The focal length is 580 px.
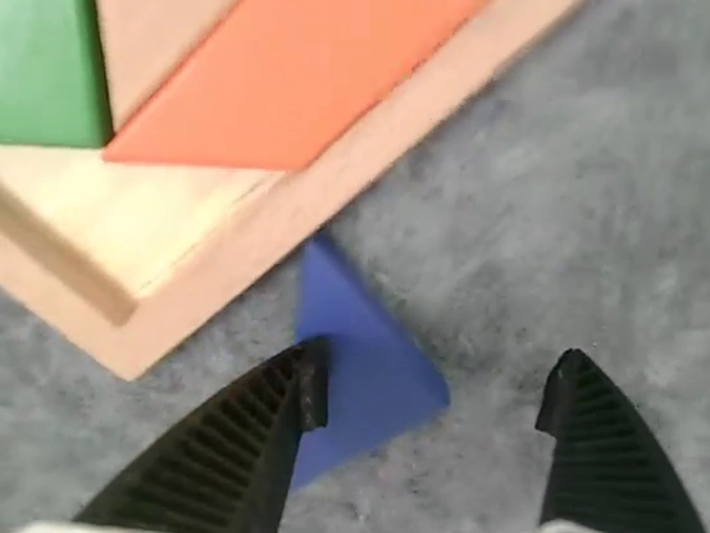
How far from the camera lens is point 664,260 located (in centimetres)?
13.0

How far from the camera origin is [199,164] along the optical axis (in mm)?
102

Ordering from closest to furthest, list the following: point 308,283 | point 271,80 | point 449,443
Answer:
point 271,80 → point 308,283 → point 449,443

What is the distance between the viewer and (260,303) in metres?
0.13

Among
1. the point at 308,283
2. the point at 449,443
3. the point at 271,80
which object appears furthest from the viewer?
the point at 449,443

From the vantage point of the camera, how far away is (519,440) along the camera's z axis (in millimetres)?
150

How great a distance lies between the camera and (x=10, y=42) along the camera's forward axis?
0.304 ft

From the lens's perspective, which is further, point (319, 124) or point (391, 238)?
point (391, 238)

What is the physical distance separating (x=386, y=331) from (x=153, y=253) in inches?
2.05

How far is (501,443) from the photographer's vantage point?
5.92 inches

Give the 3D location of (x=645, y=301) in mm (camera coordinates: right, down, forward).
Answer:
(66, 8, 134)

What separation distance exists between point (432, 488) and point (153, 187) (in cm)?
10.4

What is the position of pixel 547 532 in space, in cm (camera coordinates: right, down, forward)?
(2.4, 3.3, 7.5)

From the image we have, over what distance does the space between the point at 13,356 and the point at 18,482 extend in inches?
1.48

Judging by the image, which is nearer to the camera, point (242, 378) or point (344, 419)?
point (242, 378)

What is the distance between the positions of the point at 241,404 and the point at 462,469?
7.4cm

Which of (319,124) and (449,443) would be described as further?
(449,443)

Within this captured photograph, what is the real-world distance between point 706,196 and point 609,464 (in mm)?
65

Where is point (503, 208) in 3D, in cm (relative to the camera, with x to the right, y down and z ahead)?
(3.1, -1.2, 12.3)

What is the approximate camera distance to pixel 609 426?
0.10 m

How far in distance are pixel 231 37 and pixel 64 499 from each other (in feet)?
0.41

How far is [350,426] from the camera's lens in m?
0.14

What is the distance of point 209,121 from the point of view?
99mm
